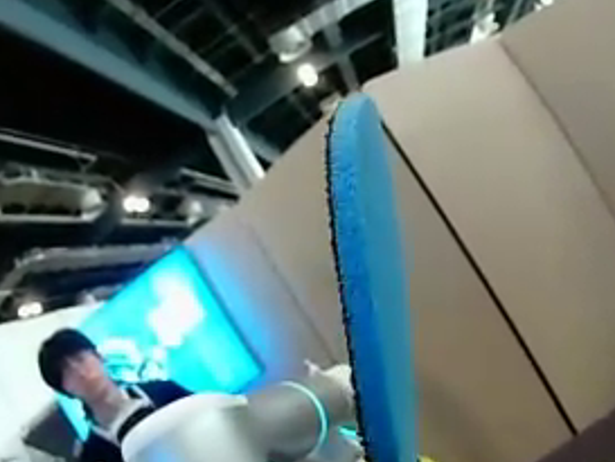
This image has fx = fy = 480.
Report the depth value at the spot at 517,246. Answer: 1.63 m
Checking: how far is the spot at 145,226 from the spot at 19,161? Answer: 2.27 m
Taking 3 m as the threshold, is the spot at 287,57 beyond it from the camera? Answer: yes
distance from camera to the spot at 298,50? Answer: 6.05 m
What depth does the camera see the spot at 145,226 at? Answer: 6.65 m
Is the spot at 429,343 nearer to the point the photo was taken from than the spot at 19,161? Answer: yes
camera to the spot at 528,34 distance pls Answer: 1.75 m
